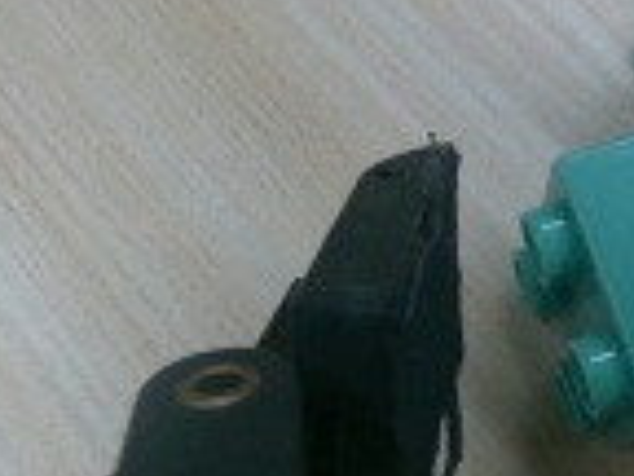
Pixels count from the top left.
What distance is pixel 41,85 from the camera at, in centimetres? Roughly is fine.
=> 15 centimetres
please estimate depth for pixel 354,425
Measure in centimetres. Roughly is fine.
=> 7 centimetres
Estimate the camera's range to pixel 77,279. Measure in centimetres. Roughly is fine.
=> 14 centimetres
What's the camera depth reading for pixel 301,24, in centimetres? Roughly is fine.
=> 15 centimetres
